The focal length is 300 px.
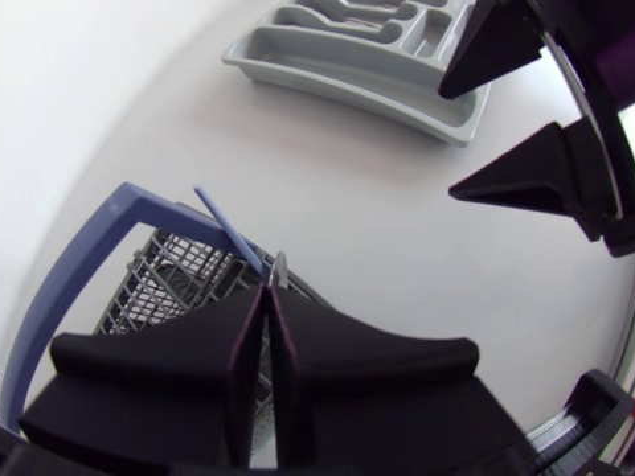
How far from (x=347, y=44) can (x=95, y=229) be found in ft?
1.184

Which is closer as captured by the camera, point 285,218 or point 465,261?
point 465,261

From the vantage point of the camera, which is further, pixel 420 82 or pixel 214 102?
pixel 214 102

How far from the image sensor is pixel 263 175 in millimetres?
344

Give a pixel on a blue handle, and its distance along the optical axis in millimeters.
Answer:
(73, 286), 88 millimeters

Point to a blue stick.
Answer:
(233, 237)

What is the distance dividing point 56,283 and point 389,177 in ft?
0.951

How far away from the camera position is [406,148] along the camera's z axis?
1.000ft

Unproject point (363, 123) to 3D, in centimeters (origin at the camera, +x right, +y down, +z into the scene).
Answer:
(5.7, -13.2, 33.0)

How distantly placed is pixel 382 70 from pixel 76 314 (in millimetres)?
582

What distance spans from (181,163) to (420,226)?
1.086ft

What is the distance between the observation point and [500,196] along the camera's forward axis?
0.372 ft

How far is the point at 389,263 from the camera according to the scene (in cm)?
27.1

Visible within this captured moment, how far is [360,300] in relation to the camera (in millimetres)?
267

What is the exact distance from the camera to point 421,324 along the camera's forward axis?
0.803ft

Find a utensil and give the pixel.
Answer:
(279,270)

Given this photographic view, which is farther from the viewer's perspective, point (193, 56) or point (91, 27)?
point (193, 56)

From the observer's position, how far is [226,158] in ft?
1.216

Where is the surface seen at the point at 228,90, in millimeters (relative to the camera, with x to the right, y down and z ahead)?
(-138, -238, 426)

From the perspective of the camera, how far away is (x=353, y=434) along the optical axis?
0.035m
